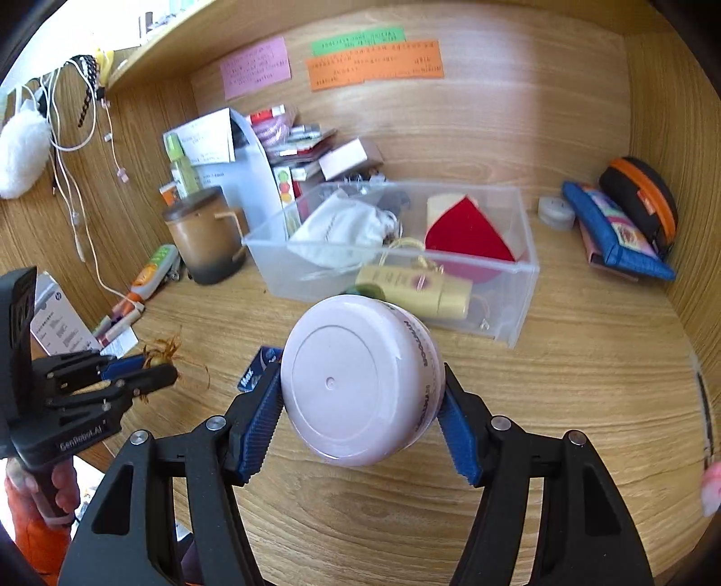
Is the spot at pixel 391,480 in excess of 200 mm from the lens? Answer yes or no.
no

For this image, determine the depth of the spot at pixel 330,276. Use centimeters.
about 23.9 cm

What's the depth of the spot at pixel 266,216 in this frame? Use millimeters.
about 391 mm

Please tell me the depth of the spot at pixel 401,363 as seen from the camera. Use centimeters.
about 8.1 cm

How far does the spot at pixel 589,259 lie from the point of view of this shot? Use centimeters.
about 25.2 cm

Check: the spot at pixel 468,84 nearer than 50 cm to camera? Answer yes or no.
yes

